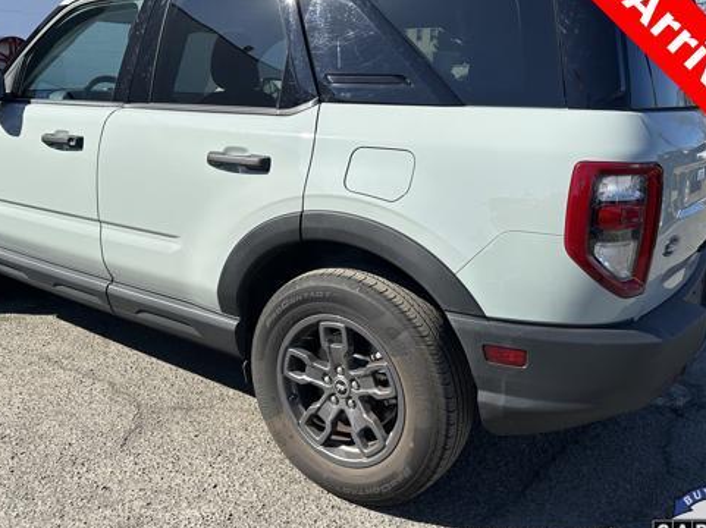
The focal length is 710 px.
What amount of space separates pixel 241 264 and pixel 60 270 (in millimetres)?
1247

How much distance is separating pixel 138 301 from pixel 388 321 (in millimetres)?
1286

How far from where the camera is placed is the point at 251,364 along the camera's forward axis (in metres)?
2.76

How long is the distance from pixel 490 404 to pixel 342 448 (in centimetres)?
63

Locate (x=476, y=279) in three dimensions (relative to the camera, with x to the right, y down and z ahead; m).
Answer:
(0.37, 0.04, 2.16)

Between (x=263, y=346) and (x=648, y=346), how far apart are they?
1304 millimetres

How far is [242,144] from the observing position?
2.56 m

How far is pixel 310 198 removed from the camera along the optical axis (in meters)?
2.40

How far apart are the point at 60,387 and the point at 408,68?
7.26 ft

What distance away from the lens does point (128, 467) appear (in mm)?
2698

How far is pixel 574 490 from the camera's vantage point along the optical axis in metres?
2.73

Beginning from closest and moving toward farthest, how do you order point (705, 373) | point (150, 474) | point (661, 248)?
point (661, 248), point (150, 474), point (705, 373)

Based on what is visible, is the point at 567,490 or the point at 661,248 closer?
the point at 661,248

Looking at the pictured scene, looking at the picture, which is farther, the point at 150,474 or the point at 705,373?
the point at 705,373

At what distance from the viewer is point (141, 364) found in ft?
11.7

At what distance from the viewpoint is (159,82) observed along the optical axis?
9.62 ft

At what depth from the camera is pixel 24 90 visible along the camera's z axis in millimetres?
3504

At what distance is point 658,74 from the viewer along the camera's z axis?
7.47ft

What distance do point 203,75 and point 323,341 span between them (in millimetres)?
1204

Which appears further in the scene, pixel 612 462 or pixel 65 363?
pixel 65 363

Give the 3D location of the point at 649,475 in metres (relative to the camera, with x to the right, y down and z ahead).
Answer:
(1.13, 0.81, 2.83)

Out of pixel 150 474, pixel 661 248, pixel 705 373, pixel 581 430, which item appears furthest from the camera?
pixel 705 373

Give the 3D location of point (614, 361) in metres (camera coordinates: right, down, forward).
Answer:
(0.75, 0.28, 2.12)
